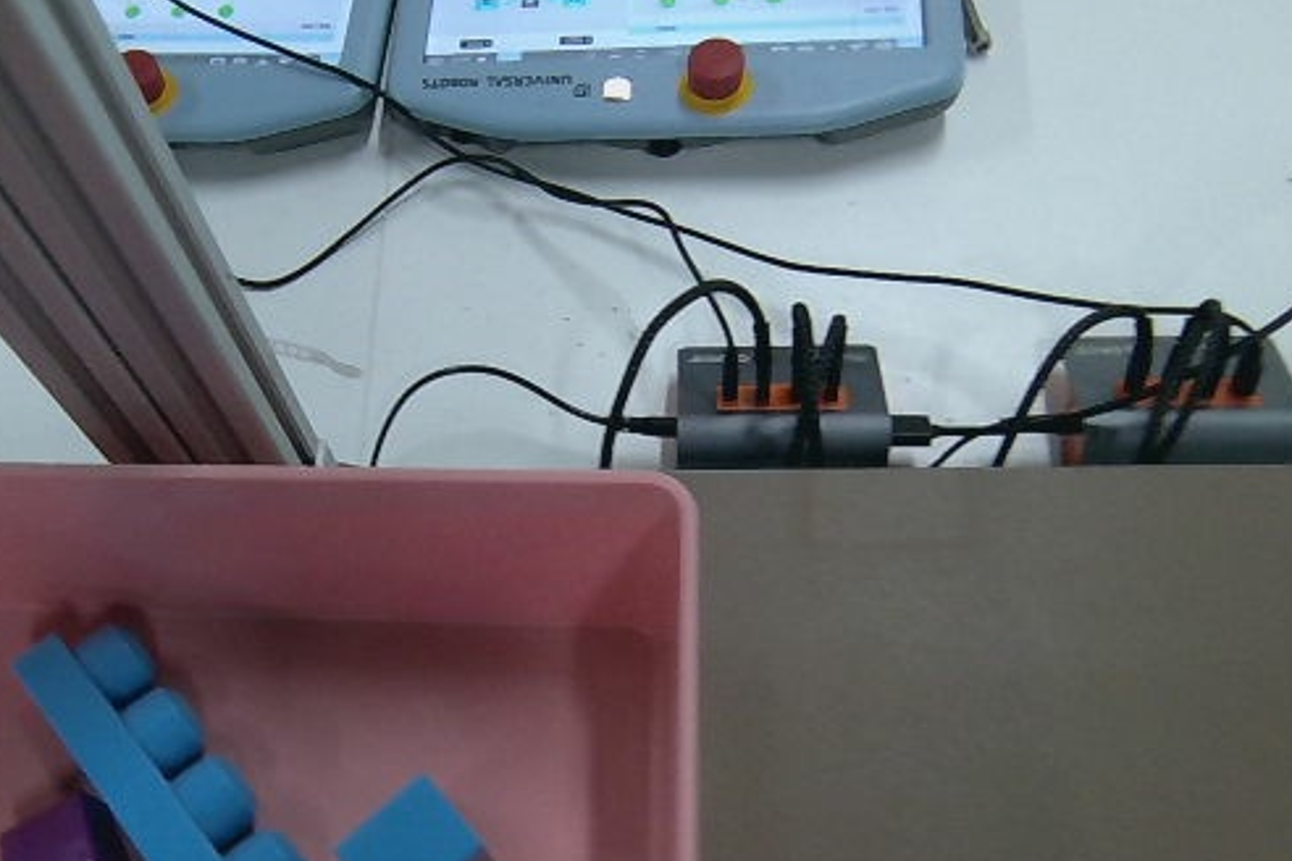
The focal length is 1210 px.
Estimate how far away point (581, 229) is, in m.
0.637
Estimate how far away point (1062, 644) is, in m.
0.414
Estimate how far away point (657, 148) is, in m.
0.645
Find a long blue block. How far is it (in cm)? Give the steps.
Position in the image: (129, 783)
Edges: (118, 822), (172, 785)
Size in pixels = sqrt((172 - 118)^2 + (822 - 785)^2) = 65 px
Actual size: about 2.0 cm
Depth = focal length * actual size / size in pixels = 1210 * 2.0 / 65 = 37.2 cm
